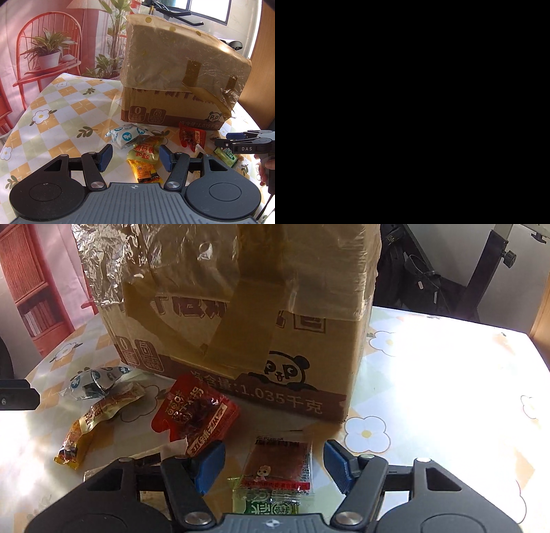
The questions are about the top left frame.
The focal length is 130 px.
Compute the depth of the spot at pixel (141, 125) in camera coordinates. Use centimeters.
About 30.4 centimeters.

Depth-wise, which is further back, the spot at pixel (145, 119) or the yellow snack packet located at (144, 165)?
The spot at pixel (145, 119).

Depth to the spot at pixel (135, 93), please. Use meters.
About 0.252 meters.

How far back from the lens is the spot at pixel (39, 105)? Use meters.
About 0.307 meters.

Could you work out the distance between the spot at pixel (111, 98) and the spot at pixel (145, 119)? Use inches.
About 5.4 inches.

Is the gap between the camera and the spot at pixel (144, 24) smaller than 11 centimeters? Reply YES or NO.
NO.

